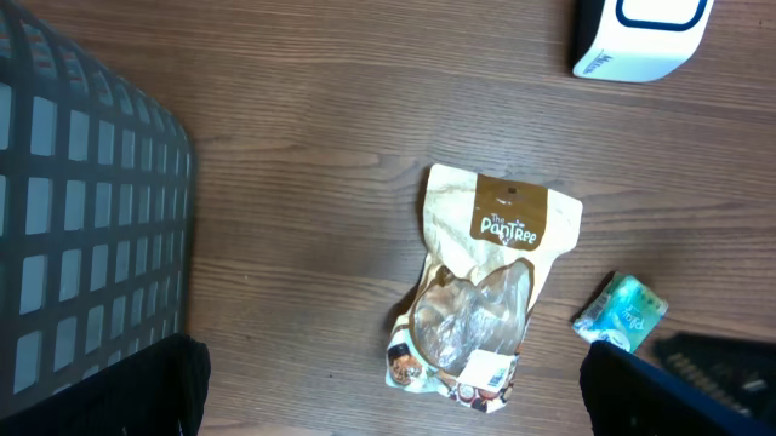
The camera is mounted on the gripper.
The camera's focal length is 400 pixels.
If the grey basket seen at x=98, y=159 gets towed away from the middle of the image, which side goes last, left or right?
right
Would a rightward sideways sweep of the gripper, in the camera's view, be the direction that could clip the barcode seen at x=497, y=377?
yes
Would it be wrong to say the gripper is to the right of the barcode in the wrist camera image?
yes
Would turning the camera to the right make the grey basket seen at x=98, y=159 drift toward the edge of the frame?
yes
